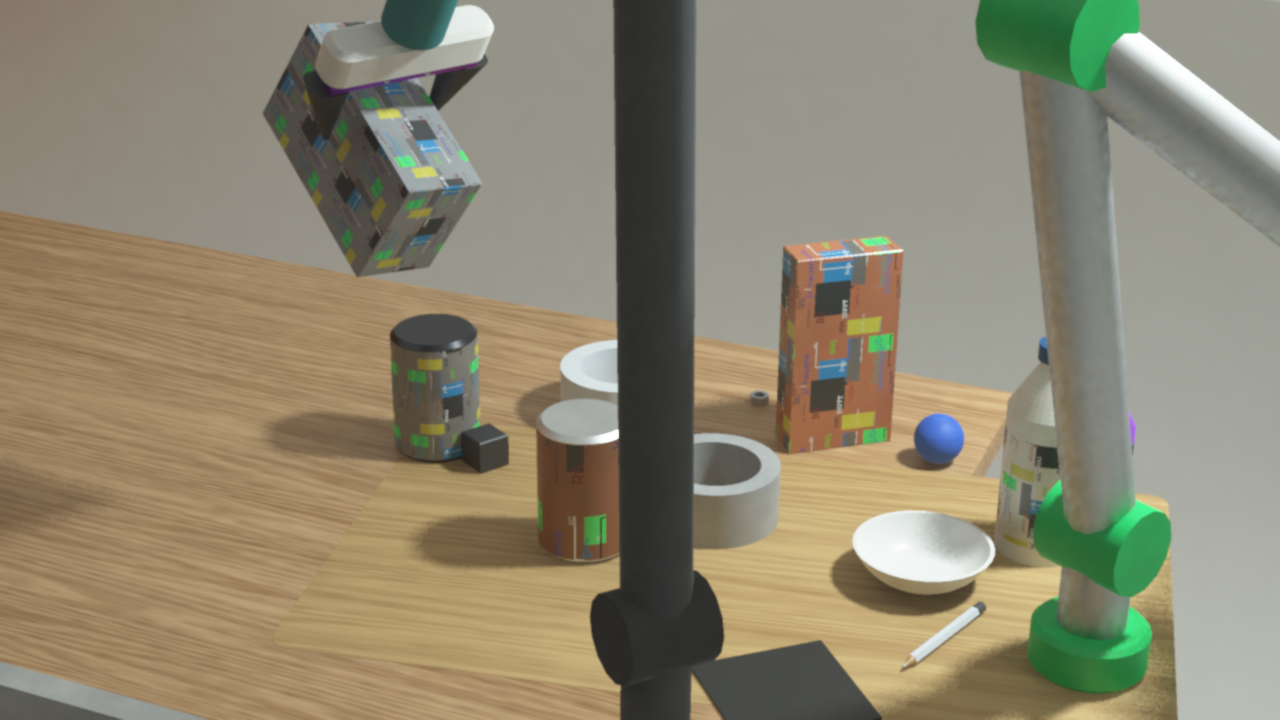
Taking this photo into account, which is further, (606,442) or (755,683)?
(606,442)

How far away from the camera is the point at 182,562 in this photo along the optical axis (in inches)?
60.85

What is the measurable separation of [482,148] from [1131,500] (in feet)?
10.448

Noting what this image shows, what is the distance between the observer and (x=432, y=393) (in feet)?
5.468

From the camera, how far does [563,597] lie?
1.503 m

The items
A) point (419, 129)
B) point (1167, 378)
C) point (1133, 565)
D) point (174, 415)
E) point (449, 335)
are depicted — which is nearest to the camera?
point (1133, 565)

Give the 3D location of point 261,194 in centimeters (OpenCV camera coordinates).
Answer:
(-78.2, -34.2, 412.9)

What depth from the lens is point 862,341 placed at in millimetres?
1693

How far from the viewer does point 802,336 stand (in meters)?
1.674

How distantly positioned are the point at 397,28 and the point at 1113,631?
651 mm

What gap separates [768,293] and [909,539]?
6.970 ft

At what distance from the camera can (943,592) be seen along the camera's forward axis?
149.8 cm

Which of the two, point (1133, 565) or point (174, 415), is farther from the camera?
point (174, 415)

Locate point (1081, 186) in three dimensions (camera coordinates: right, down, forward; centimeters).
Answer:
(26.5, -10.4, 119.7)

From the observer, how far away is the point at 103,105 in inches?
183.78

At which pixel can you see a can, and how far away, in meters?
[434,385], 1.664 meters

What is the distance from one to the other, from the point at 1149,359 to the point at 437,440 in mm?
2028

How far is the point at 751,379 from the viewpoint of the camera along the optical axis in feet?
6.088

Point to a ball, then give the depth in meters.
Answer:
(938, 438), 1.680 meters
